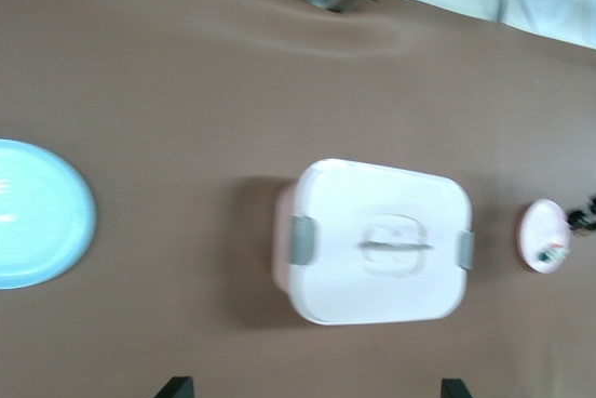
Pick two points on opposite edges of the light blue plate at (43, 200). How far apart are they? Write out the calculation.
True size ≈ 16.9 cm
Opposite edges: (45, 150), (45, 280)
Size in pixels = 280 - 150 = 130 px
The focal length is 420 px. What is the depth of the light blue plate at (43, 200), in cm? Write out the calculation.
Distance from the camera = focal length · true size / size in pixels = 420 · 16.9 / 130 = 54.6 cm
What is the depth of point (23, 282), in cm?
53.2
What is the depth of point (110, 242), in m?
0.594
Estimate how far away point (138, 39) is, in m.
0.596
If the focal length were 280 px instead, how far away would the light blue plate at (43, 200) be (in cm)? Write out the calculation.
Distance from the camera = focal length · true size / size in pixels = 280 · 16.9 / 130 = 36.4 cm
